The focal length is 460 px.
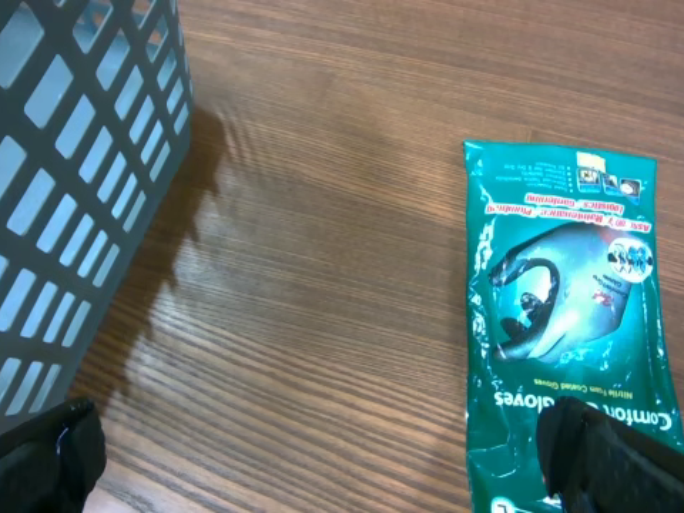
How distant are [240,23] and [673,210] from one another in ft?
1.229

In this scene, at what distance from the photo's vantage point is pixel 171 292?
0.312 meters

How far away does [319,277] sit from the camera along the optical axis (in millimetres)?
320

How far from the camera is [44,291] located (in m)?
0.206

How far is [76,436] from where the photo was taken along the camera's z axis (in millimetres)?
84

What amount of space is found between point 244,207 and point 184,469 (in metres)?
0.177

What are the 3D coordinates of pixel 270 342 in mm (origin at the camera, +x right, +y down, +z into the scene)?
(-48, 57, 304)

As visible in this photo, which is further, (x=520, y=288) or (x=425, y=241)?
(x=425, y=241)

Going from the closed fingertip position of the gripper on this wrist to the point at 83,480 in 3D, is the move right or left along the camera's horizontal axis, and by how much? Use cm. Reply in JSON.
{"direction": "left", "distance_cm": 4.6}

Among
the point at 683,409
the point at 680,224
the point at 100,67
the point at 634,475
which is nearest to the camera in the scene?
the point at 634,475

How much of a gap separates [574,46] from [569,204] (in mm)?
167

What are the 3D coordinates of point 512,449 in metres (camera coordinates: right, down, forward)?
(0.100, 0.113, 0.272)

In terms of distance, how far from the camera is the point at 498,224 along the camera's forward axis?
0.318 meters

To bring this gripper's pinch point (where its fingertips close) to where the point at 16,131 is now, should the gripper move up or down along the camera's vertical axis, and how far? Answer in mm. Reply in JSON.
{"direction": "up", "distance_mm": 77}

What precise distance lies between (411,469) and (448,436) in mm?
31

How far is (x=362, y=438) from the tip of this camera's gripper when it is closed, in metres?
0.208

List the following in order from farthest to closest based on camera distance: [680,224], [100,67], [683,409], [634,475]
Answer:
[680,224]
[683,409]
[100,67]
[634,475]

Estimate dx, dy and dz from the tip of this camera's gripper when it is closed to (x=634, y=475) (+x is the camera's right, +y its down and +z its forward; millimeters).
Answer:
(49, -1, -24)

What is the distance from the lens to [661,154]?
0.365 meters

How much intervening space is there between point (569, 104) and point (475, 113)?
0.078 meters

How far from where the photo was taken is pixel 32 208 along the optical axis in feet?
0.582

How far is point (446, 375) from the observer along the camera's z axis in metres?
0.302

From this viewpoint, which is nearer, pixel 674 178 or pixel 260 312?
pixel 260 312

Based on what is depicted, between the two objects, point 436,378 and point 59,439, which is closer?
point 59,439

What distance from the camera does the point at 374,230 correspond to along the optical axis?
1.094 ft

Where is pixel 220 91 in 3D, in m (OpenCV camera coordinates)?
(-0.098, -0.132, 0.367)

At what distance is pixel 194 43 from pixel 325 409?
31.1 centimetres
